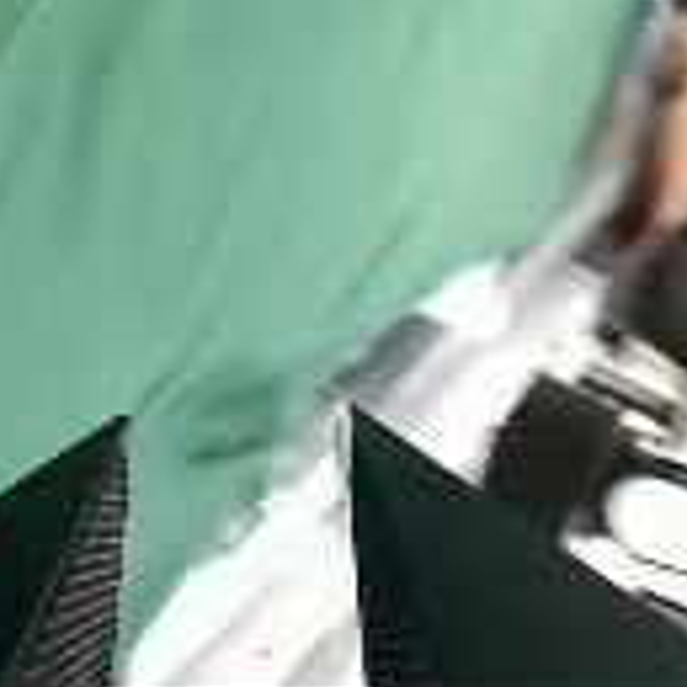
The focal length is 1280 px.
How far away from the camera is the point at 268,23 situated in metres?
0.37

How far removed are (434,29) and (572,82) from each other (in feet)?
0.87

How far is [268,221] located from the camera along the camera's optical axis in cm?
43.0

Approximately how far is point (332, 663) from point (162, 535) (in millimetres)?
251

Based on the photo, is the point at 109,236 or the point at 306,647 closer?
the point at 109,236

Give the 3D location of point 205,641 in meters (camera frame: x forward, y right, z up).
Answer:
(0.585, -0.063, -0.135)

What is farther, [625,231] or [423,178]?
[625,231]

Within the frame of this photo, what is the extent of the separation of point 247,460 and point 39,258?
0.715ft

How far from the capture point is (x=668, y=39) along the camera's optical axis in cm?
92.9

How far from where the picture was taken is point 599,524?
0.86m

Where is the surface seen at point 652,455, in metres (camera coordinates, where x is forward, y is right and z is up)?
(0.872, 0.203, -0.073)

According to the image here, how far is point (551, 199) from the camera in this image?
32.38 inches

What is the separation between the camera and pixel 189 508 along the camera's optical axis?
48.5 cm

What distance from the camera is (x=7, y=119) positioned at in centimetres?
27.7

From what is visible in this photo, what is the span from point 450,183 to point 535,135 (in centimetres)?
13.4

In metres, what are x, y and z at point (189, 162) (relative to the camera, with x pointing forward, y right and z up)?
(0.360, -0.044, 0.052)

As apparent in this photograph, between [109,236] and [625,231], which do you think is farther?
[625,231]

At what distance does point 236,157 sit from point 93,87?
0.09 m

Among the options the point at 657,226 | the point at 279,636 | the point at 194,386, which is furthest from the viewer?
the point at 657,226

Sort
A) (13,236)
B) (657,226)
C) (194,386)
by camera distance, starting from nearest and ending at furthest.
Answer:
(13,236) < (194,386) < (657,226)

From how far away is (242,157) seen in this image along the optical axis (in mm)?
389

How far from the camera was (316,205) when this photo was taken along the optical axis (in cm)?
46.1

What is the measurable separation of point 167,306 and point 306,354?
0.458ft
